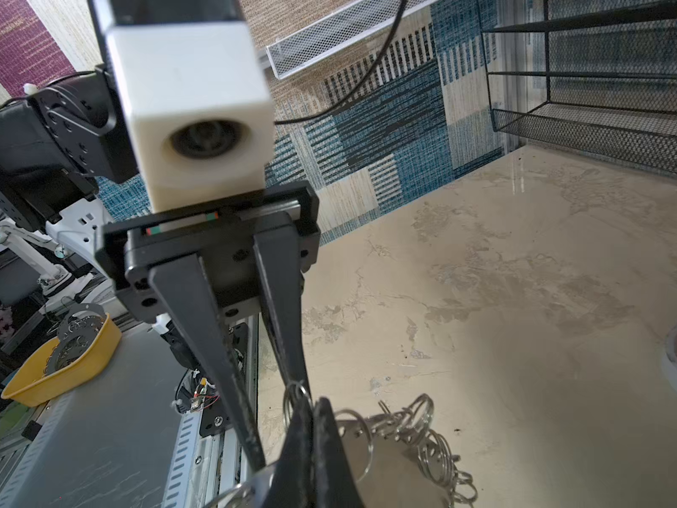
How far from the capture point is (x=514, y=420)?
0.313 m

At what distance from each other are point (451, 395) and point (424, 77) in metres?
0.604

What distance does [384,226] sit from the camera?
2.199 ft

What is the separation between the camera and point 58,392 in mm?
606

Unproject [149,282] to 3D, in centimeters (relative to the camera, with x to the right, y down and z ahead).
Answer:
(-7.5, 1.1, 10.6)

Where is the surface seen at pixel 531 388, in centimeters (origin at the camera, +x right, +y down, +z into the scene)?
(20.5, 13.5, 33.0)

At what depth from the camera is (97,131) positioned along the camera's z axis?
0.164 meters

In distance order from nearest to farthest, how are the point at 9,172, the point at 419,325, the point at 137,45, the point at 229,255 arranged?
1. the point at 137,45
2. the point at 229,255
3. the point at 9,172
4. the point at 419,325

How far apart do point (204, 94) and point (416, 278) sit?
1.601 ft

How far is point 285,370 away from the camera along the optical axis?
11.1 cm

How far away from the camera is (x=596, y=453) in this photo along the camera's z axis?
0.907 feet

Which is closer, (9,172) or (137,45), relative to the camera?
(137,45)

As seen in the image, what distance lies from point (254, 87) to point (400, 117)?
0.690 m

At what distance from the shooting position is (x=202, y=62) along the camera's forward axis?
57mm

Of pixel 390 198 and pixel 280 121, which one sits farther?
pixel 390 198

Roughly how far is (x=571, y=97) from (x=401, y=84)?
1.050ft

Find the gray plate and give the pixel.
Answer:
[389, 475]

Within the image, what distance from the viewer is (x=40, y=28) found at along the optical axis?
45.1 cm
